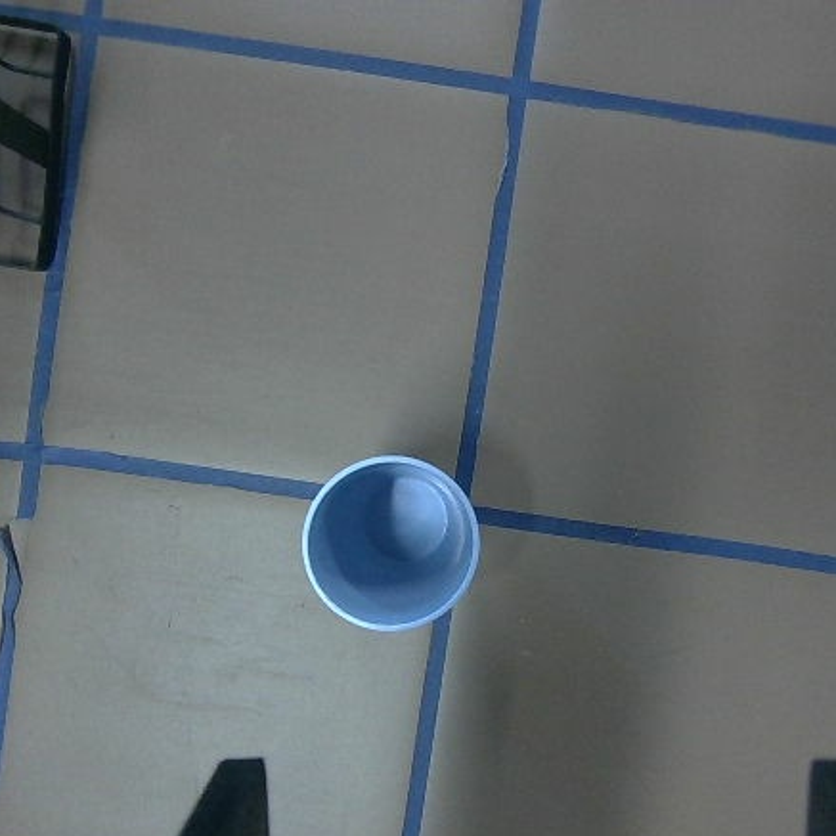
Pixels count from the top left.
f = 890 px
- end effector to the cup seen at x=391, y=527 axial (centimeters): 34
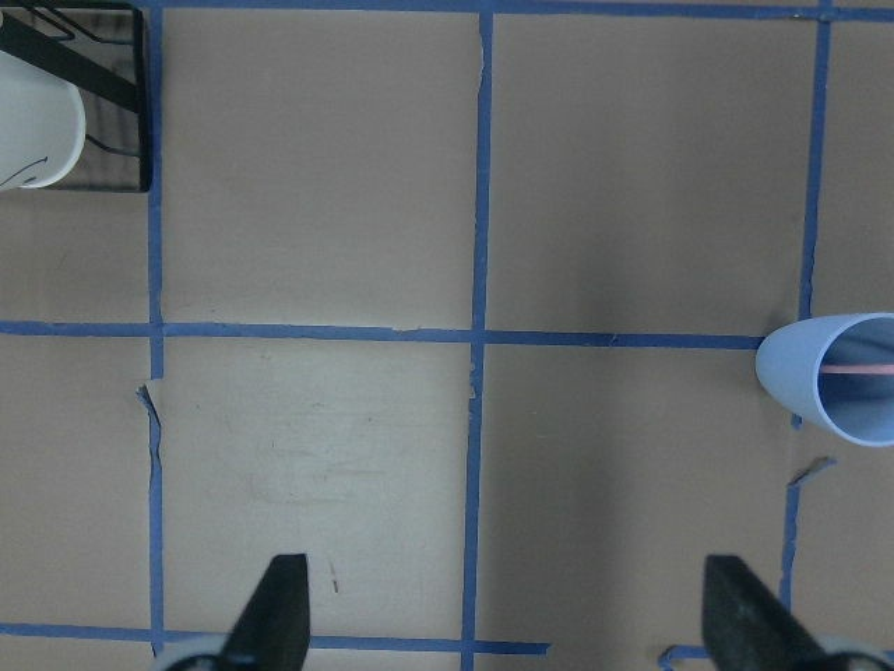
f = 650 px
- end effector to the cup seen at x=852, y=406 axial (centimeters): 28
